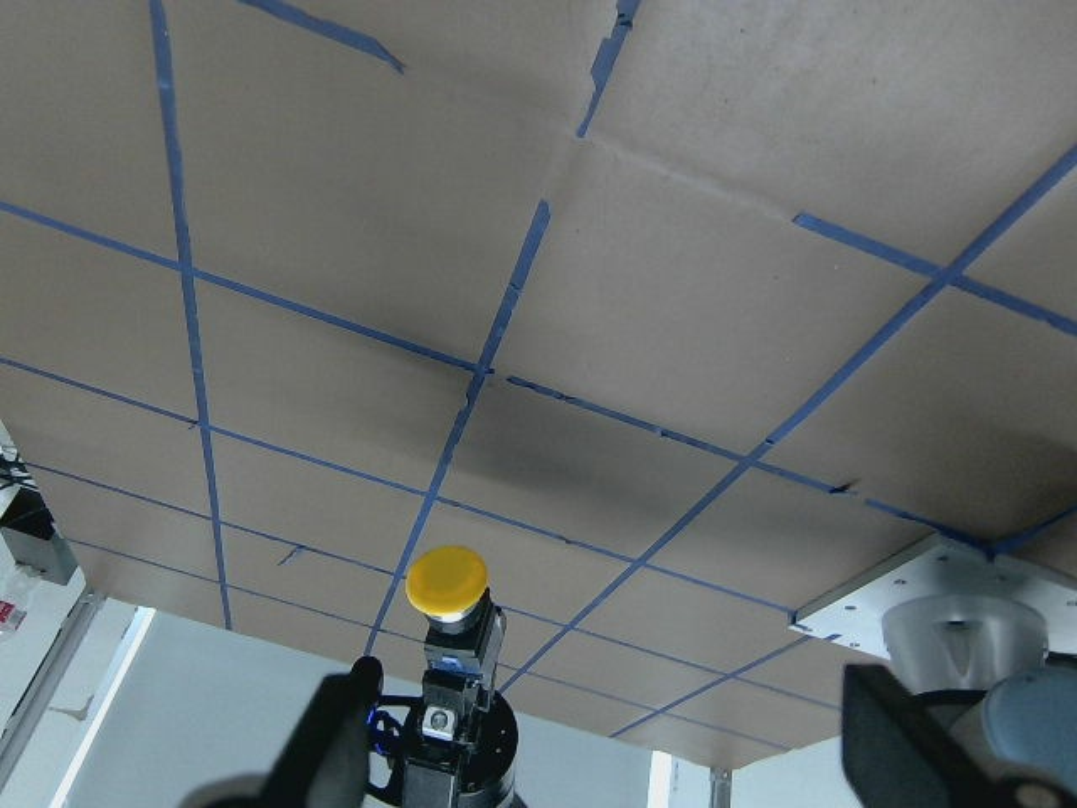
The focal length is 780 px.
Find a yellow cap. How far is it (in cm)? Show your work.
Location: (446, 579)
Endpoints: (410, 600), (483, 563)
Span in pixels = √((483 - 410)² + (600 - 563)²) = 82 px
Real span ≈ 5.8 cm
Depth = focal length · real span / span in pixels = 780 · 5.8 / 82 = 55.2 cm
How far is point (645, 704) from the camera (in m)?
1.258
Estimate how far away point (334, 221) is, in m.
0.532
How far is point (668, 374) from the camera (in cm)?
59.9
